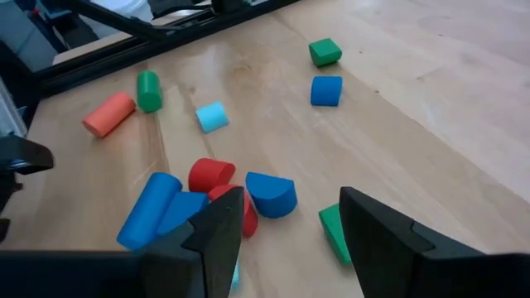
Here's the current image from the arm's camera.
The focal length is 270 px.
1. Suppose I flip the picture like a mirror. Where does the green cylinder seen at (x=147, y=89) land relative to the green block seen at (x=331, y=232): right or left? Return JSON.
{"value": "right"}
2. Sorting items by how far they are from the camera, closest first, does the green cylinder seen at (x=147, y=89) come after the blue half-round block seen at (x=272, y=194)? Return JSON.
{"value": "yes"}
3. Which should a helper touch first if told to work through the objects from left to right in this photo, the blue half-round block seen at (x=272, y=194) or the green cylinder seen at (x=147, y=89)? Return JSON.
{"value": "the green cylinder"}
